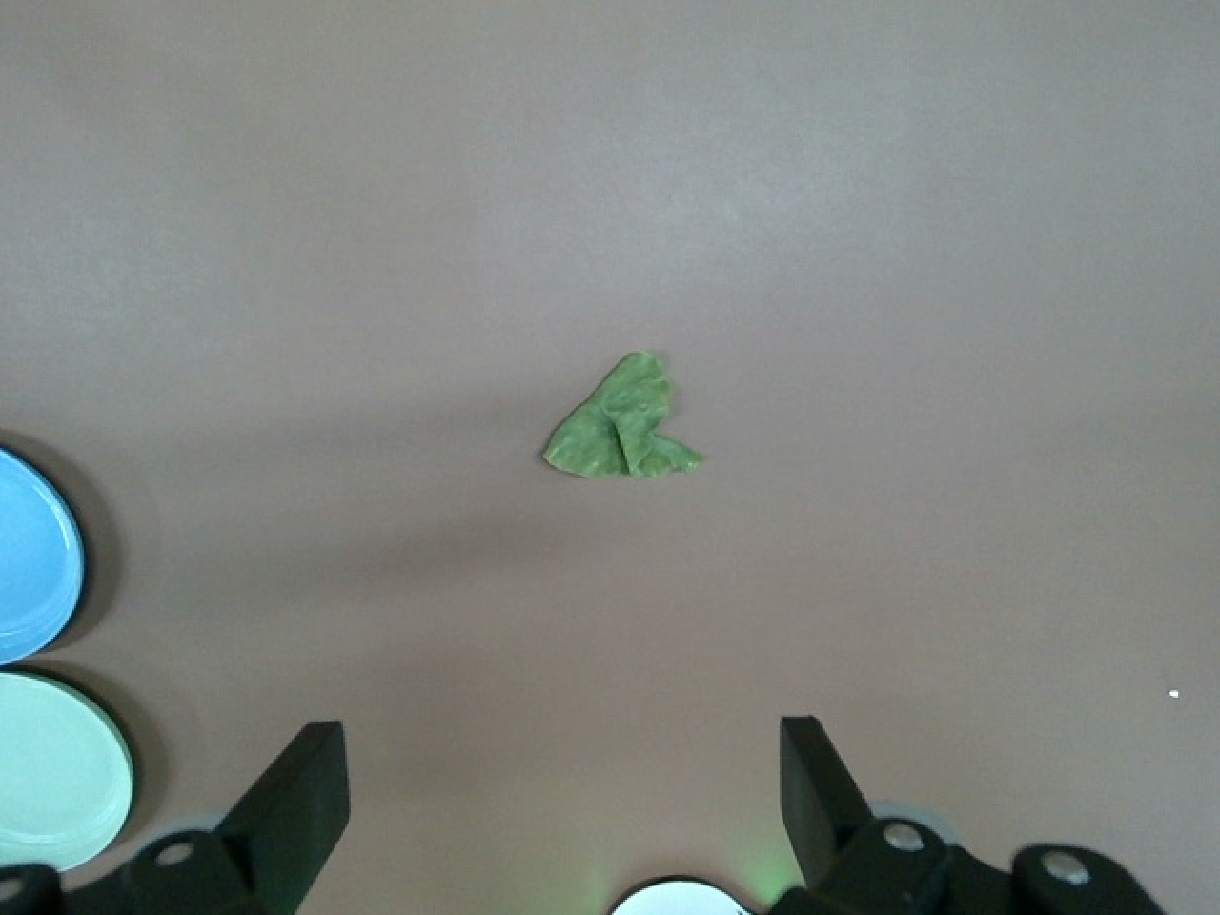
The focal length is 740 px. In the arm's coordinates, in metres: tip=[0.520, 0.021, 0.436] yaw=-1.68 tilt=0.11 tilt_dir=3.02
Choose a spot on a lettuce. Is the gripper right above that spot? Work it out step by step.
Lettuce: at (624, 429)
Going straight down, the gripper lands at: (595, 414)
Gap right in the image ~ 0.023 m
Gap up in the image ~ -0.013 m
Image right, in the arm's axes = (cos(yaw), sin(yaw)) = (cos(-1.68), sin(-1.68)) = (-0.109, -0.994)
Image up, in the arm's axes = (-sin(yaw), cos(yaw)) = (0.994, -0.109)
Move = gap right * image right + gap up * image up = 0.023 * (-0.109, -0.994) + (-0.013) * (0.994, -0.109) = (-0.015, -0.021) m
New position = tip + move = (0.520, 0.021) + (-0.015, -0.021) = (0.505, 0.000) m
Distance to move = sqrt((-0.015)**2 + (-0.021)**2) = 0.026 m
Lined up (within 0.02 m)? 0.026 >= 0.02, so no
